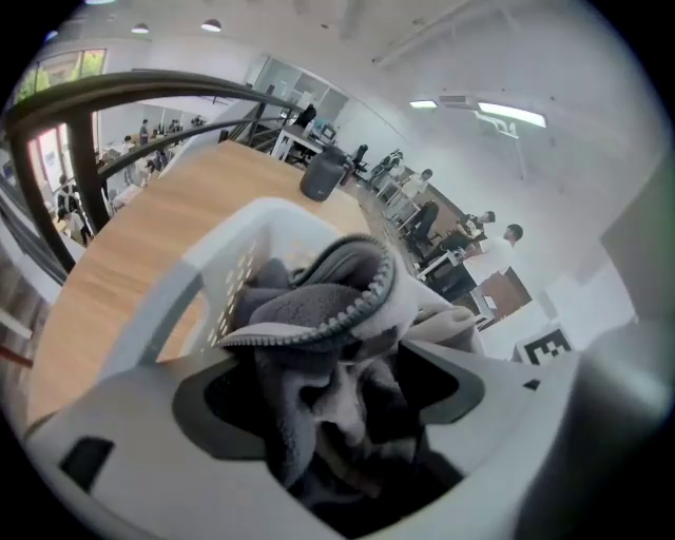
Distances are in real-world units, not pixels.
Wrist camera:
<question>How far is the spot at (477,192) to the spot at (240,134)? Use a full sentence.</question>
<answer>A straight line from the spot at (477,192) to the spot at (240,134) would be 589 centimetres long.</answer>
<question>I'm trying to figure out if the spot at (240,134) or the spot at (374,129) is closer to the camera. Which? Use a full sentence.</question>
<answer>Looking at the spot at (240,134) and the spot at (374,129), the camera sits closer to the spot at (240,134).</answer>
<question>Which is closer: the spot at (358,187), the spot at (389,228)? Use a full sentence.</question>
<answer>Comparing how far the spot at (358,187) and the spot at (389,228) are from the camera, the nearer is the spot at (389,228).</answer>
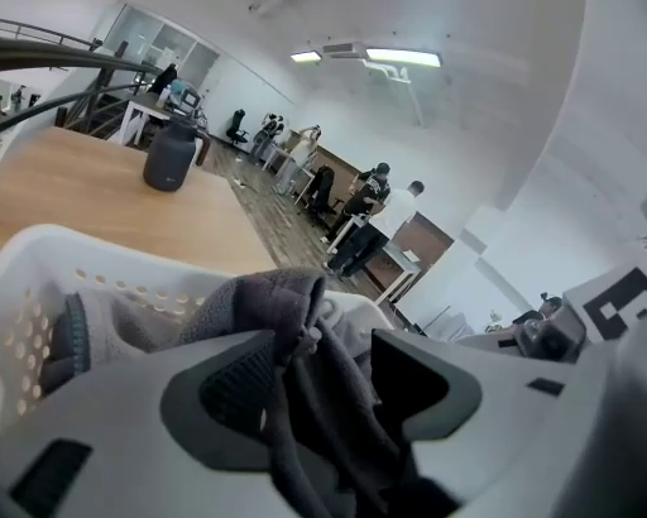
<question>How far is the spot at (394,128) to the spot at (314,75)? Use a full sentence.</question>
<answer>A straight line from the spot at (394,128) to the spot at (314,75) would be 296 centimetres long.</answer>
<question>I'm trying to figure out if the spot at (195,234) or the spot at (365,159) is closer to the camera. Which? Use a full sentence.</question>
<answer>Looking at the spot at (195,234) and the spot at (365,159), the camera sits closer to the spot at (195,234).</answer>
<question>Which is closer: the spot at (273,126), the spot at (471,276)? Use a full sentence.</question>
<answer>Comparing how far the spot at (273,126) and the spot at (471,276) are from the camera, the nearer is the spot at (471,276).</answer>
